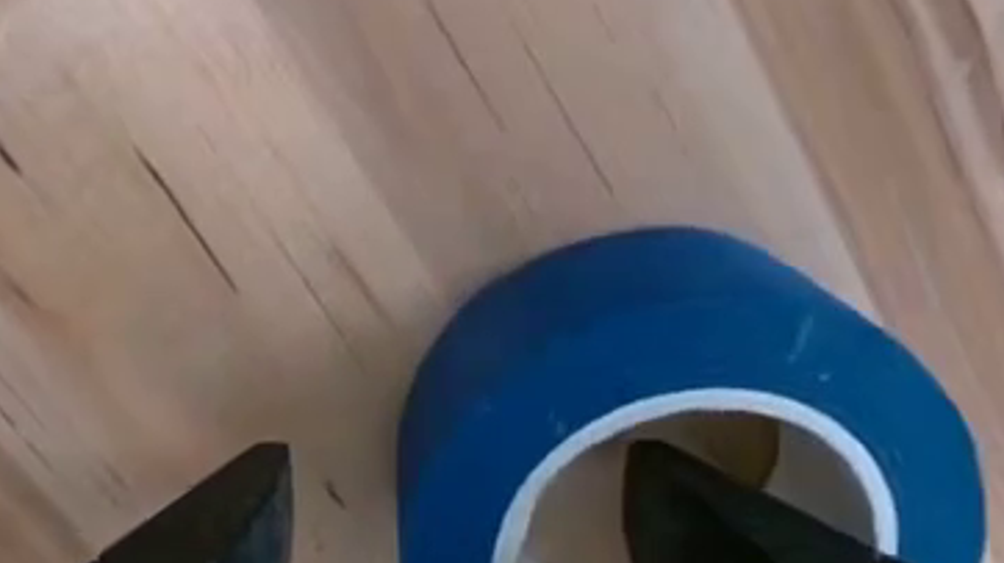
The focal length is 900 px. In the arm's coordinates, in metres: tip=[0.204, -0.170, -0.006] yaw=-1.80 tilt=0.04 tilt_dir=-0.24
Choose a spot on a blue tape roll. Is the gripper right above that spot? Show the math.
Blue tape roll: pixel (680, 325)
Where the gripper would land: (471, 474)
Offset right in the image ≈ 0.017 m
Offset up in the image ≈ 0.025 m
Image right, in the arm's axes = (cos(yaw), sin(yaw)) = (cos(-1.80), sin(-1.80)) = (-0.227, -0.974)
Image up, in the arm's axes = (-sin(yaw), cos(yaw)) = (0.974, -0.227)
Move = offset right × image right + offset up × image up = 0.017 × (-0.227, -0.974) + 0.025 × (0.974, -0.227) = (0.020, -0.022) m
Target = tip + move = (0.204, -0.170) + (0.020, -0.022) = (0.224, -0.192) m
Distance to move = √(0.020² + (-0.022)²) = 0.030 m
Lined up (within 0.02 m)? 0.030 ≥ 0.02, so no
